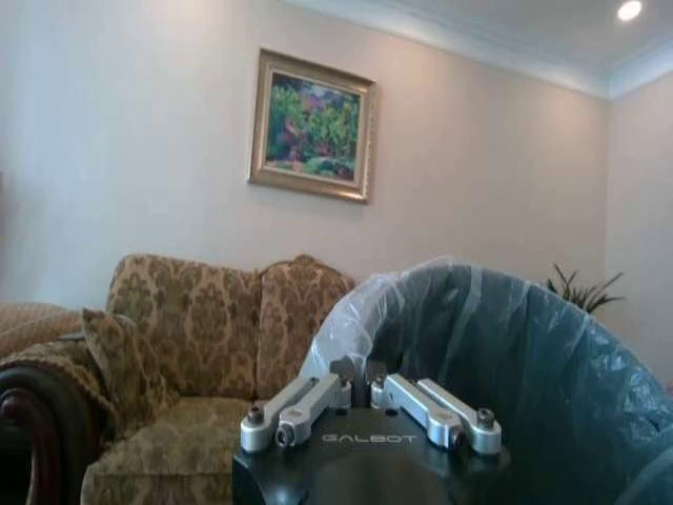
Prompt: Are the camera and the point at column 360, row 363 separated by more than 0.5 ft?
Response: Yes.

Prompt: Is the point at column 302, row 172 farther from the camera than the point at column 537, row 428?
Response: Yes.

Prompt: Judging by depth only, is the point at column 95, row 385 nearer to the viewer than the point at column 518, row 202?
Response: Yes.

Prompt: Is the point at column 105, row 341 more in the foreground than the point at column 358, row 259?
Response: Yes.

Prompt: Compute the norm of the vector from the point at column 105, row 341 to the point at column 358, row 259.
Response: 5 ft.

